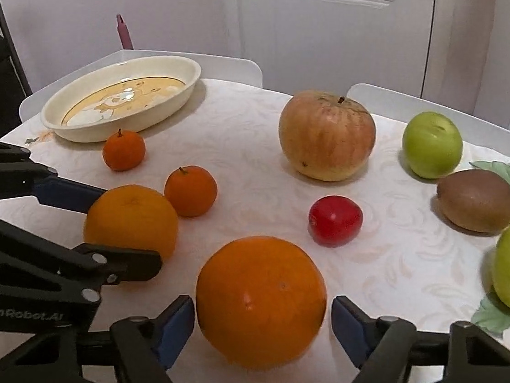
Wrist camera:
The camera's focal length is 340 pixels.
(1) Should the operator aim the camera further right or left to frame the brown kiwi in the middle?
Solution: Right
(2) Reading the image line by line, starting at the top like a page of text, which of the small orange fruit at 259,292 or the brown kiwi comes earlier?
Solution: The brown kiwi
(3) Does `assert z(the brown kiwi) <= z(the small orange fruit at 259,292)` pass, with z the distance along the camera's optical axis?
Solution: No
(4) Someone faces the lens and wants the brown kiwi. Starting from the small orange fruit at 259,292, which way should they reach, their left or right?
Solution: Left
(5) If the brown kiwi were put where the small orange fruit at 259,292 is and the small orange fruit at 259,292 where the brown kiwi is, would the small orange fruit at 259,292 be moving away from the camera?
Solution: Yes
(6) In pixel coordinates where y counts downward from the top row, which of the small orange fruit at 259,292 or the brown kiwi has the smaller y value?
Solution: The brown kiwi
